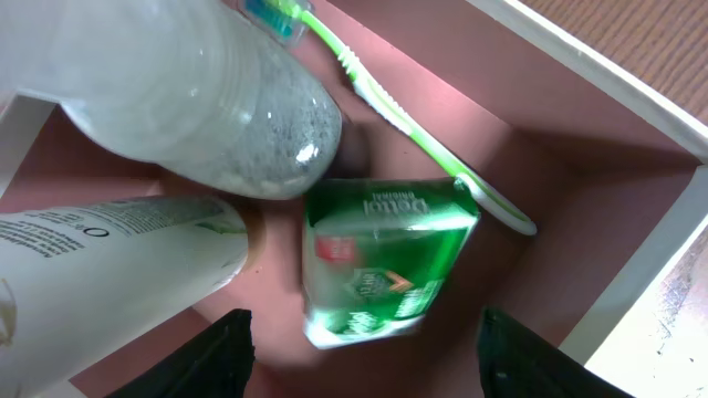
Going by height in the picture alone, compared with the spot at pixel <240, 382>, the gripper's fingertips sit higher.
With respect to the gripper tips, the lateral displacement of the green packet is 1.2 centimeters right.
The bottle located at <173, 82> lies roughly 7.2 centimeters from the fingertips.
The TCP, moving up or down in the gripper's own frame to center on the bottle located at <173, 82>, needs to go 6.1 centimeters up.
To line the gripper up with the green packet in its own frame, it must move 0.9 centimeters up.
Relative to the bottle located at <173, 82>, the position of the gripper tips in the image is lower.
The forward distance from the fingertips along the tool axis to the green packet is 3.6 centimeters.
